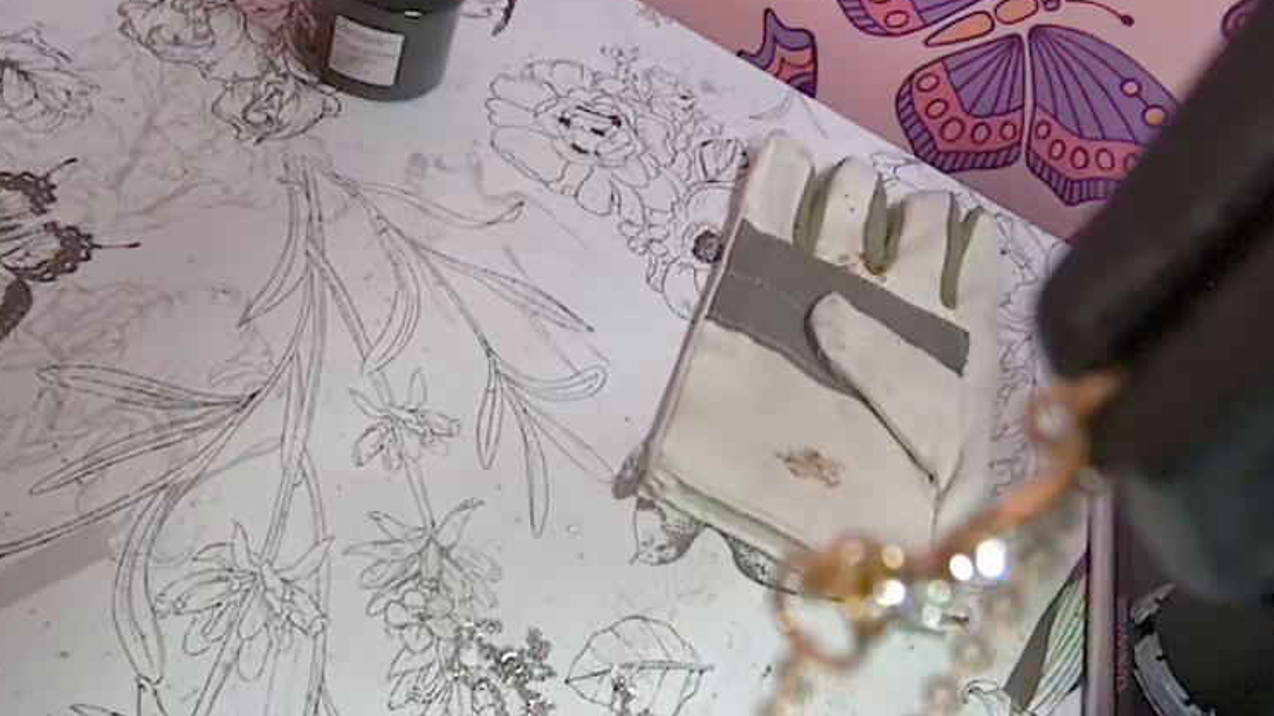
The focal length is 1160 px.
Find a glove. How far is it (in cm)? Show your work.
Position in the image: (823, 424)
Edge pixels: (696, 316), (988, 420)
Apparent span = sqrt((988 - 696)**2 + (420 - 316)**2) = 310 px
Actual span ~ 13.7 cm
Depth = focal length * actual span / apparent span = 1160 * 13.7 / 310 = 51.3 cm
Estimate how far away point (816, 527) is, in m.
0.43
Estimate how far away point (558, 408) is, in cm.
42.8
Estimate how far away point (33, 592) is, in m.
0.31
